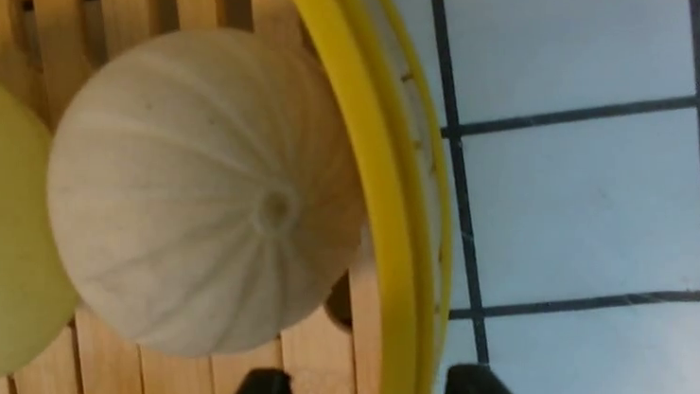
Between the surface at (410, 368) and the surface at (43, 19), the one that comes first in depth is the surface at (410, 368).
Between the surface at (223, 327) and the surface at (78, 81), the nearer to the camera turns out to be the surface at (223, 327).
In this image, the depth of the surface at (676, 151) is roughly 17.1 centimetres.
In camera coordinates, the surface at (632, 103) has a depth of 17.0 centimetres.
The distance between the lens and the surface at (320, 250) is 12.3 centimetres.
